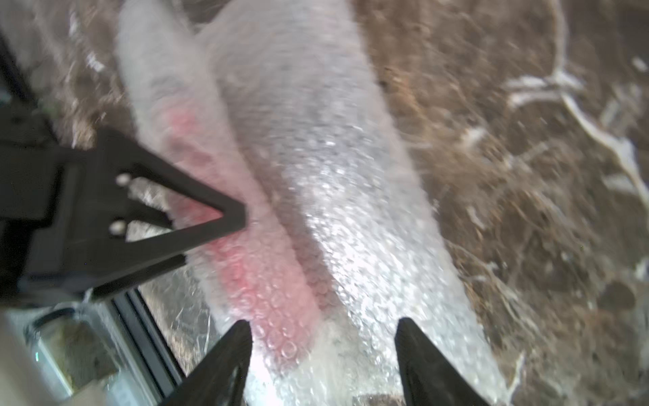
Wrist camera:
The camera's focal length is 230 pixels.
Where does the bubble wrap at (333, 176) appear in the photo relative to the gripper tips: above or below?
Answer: above
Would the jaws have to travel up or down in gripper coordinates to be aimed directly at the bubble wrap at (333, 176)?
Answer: up
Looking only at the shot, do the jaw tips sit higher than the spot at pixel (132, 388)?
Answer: yes
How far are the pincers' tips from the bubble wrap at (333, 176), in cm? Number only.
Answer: 10.1
